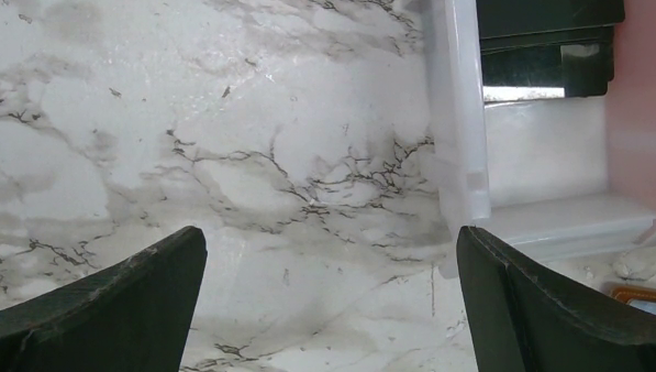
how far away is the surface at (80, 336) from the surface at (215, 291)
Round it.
About 19cm

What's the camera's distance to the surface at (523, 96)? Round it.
About 24cm

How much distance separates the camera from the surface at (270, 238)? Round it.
About 26cm

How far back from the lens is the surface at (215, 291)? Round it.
About 26cm

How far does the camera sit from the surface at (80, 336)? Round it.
About 8cm

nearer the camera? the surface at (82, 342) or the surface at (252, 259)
The surface at (82, 342)

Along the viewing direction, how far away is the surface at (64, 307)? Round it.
About 9cm

